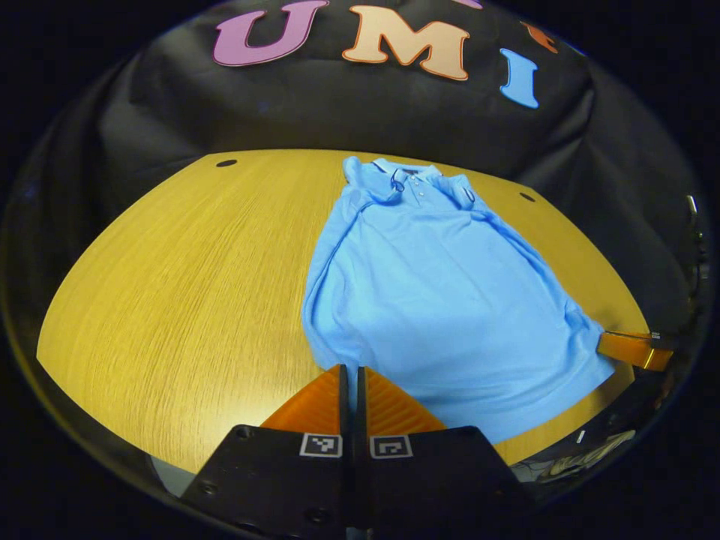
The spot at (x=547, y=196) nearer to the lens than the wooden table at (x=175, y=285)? no
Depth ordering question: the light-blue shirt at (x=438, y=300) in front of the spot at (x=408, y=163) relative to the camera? yes
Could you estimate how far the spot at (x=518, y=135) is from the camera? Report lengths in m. Its depth is about 0.500 m.
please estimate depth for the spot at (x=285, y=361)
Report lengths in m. Approximately 0.164 m.
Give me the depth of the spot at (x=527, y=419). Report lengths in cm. 12.7 cm from the camera.
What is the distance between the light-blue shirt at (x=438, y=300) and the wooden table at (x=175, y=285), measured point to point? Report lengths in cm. The distance is about 26.9 cm.
